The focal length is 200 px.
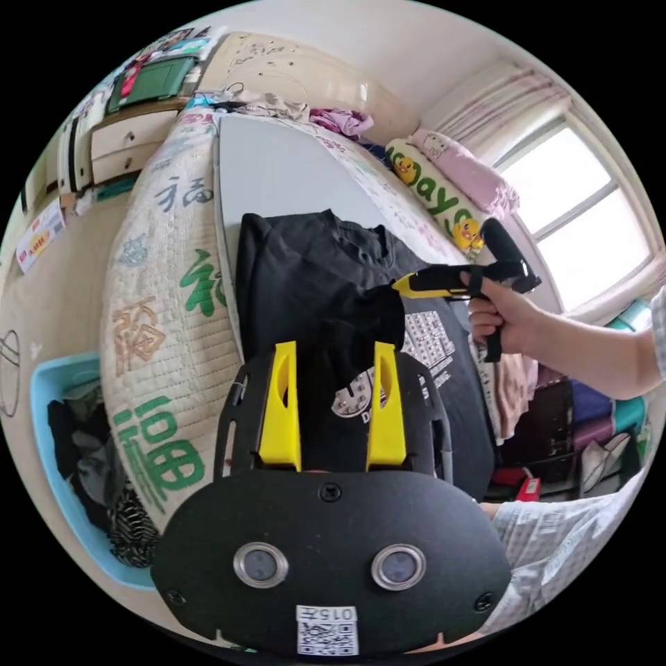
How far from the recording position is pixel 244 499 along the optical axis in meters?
0.043

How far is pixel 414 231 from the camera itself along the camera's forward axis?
84.8 centimetres

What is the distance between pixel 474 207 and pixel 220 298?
180.5 cm

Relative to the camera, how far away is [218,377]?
0.757 ft

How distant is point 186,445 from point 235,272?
257mm

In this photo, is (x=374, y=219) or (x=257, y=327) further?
(x=374, y=219)

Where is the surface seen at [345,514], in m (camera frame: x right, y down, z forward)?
(0.003, 0.048, 0.041)

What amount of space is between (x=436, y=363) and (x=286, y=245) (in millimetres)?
447

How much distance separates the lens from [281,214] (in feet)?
1.194

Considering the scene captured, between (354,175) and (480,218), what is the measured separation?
110.2 centimetres

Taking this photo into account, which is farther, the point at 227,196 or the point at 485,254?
the point at 485,254

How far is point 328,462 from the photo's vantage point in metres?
0.238

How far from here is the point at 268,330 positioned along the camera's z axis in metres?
0.259

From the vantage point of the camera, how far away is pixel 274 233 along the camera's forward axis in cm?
31.6

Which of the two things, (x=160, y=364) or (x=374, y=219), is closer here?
(x=160, y=364)

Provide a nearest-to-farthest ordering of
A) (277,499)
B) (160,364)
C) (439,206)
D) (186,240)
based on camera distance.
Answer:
(277,499) < (160,364) < (186,240) < (439,206)

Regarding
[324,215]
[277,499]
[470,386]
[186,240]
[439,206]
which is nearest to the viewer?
[277,499]

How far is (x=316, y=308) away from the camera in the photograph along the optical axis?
1.045 ft

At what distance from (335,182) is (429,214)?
1.205 m

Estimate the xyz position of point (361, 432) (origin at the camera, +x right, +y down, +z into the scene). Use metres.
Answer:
(0.040, 0.140, 0.277)

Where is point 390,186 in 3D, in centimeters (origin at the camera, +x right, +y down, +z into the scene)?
(38.6, -107.2, 107.5)

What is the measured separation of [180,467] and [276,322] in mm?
235

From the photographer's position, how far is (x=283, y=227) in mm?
342
